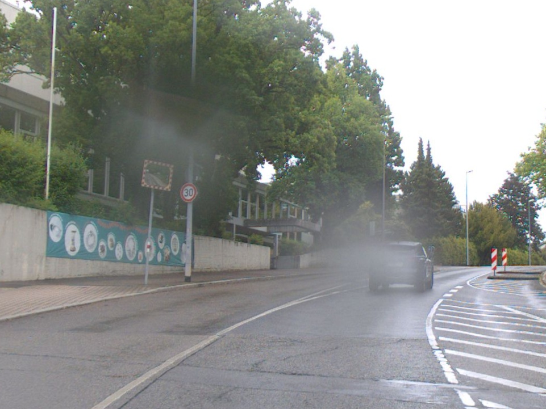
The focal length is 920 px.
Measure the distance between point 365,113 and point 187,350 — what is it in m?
50.1

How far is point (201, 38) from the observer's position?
113ft

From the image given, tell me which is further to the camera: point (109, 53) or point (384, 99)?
point (384, 99)

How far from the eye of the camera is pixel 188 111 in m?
36.8

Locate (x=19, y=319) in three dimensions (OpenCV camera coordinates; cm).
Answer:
(-466, 203, 1720)

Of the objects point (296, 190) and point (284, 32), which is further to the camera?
point (296, 190)

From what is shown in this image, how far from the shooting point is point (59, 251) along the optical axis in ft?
101

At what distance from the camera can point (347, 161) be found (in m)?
61.9

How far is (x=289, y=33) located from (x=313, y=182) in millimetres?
22415

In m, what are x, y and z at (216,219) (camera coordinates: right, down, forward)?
(-2.74, 0.73, 45.21)

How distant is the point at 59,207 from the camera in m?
31.4

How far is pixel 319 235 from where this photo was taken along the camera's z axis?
6490 centimetres

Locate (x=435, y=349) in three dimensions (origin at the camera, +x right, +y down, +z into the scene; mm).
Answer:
(2203, 1868, 12275)

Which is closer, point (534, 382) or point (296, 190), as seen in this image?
point (534, 382)

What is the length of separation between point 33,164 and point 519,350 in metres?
20.7

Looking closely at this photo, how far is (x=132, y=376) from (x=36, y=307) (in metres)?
9.99

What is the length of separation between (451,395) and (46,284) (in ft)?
65.5

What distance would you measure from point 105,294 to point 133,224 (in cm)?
1264

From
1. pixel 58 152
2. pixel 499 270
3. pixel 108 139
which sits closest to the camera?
pixel 58 152

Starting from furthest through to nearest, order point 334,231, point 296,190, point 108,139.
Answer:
point 334,231, point 296,190, point 108,139

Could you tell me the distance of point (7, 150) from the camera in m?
28.3

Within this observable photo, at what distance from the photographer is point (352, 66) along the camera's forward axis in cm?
7007

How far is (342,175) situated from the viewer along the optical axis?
199 ft
